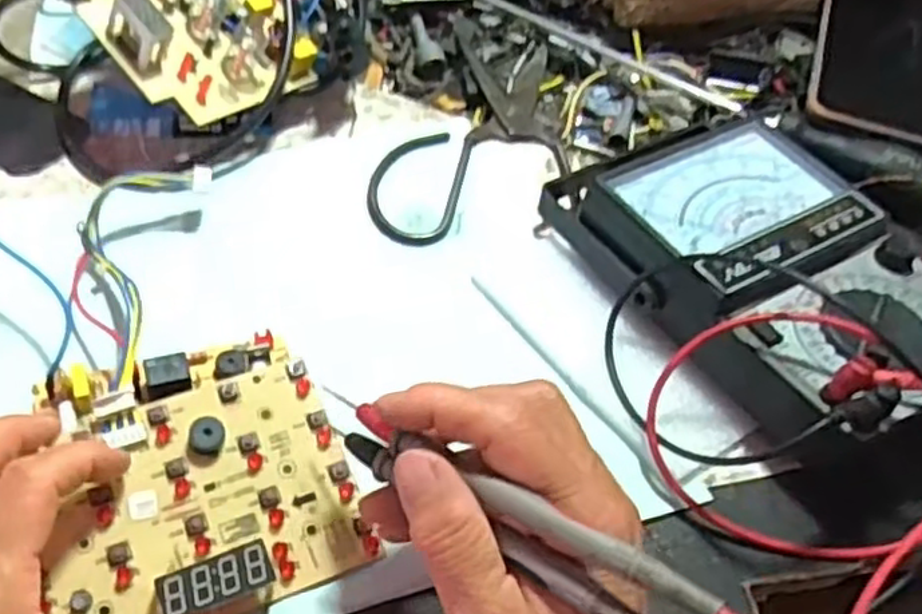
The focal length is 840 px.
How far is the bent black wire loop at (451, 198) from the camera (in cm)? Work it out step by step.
Edge pixels: (424, 135), (424, 247)
Actual span ≈ 6.1 cm
Apparent span = 247 - 135 = 112 px
Distance from the camera = focal length · actual span / apparent span = 840 · 6.1 / 112 = 45.8 cm
